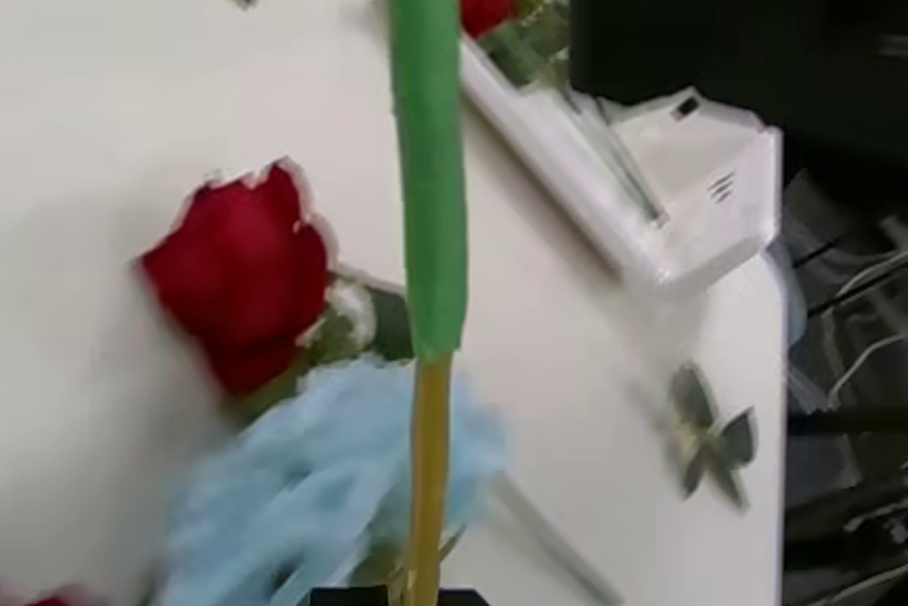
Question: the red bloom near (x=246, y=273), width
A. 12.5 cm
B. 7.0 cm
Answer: B

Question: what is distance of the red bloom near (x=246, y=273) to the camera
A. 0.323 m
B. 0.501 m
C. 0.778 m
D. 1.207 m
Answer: A

